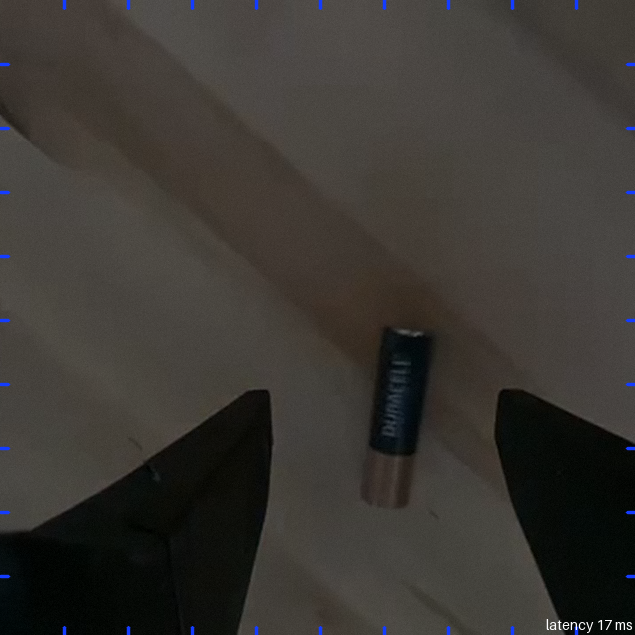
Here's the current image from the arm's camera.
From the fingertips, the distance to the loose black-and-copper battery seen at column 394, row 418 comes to 4.8 cm.
